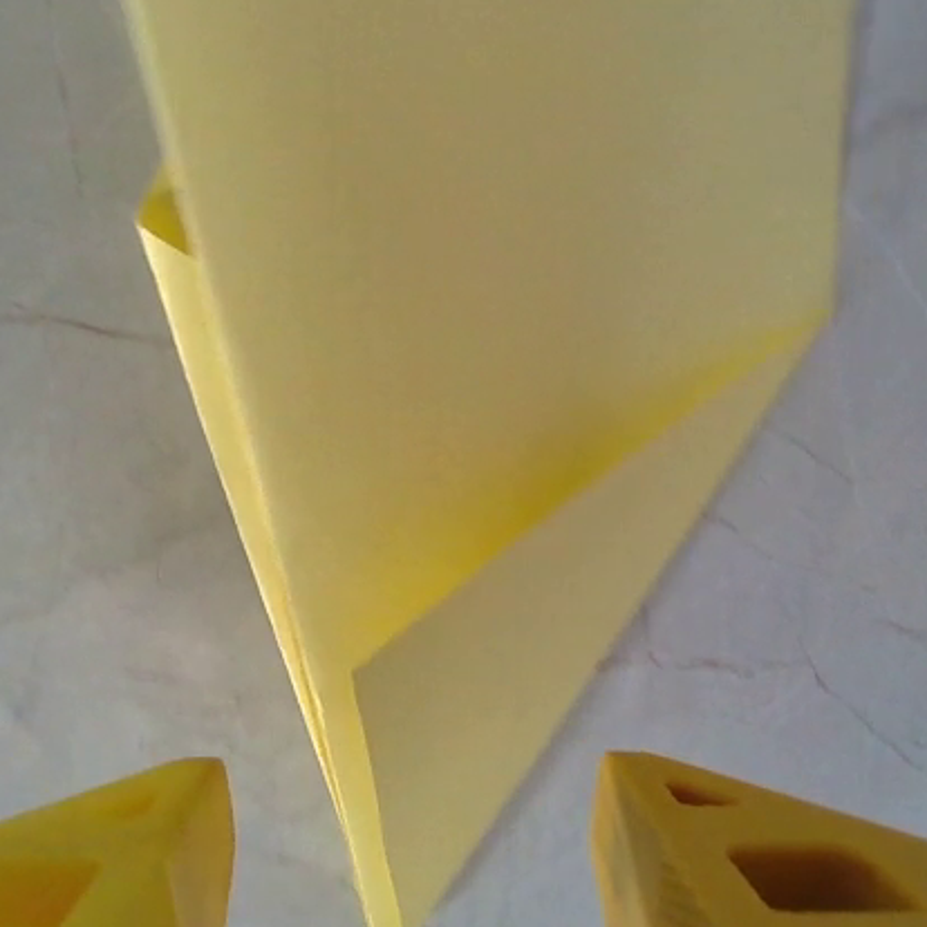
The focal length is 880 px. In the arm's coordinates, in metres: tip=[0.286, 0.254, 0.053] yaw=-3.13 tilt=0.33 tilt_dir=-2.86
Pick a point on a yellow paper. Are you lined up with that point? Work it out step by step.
Yellow paper: at (504, 184)
Where the gripper would land: (328, 631)
Error right in the image ≈ 0.023 m
Error up in the image ≈ 0.061 m
Image right, in the arm's axes = (cos(yaw), sin(yaw)) = (cos(-3.13), sin(-3.13)) = (-1.000, -0.012)
Image up, in the arm's axes = (-sin(yaw), cos(yaw)) = (0.012, -1.000)
Move = error right · image right + error up · image up = 0.023 · (-1.000, -0.012) + 0.061 · (0.012, -1.000) = (-0.022, -0.061) m
New position = tip + move = (0.286, 0.254) + (-0.022, -0.061) = (0.264, 0.193) m
Length of the move = √((-0.022)² + (-0.061)²) = 0.065 m
Lined up (within 0.02 m)? 0.065 ≥ 0.02, so no
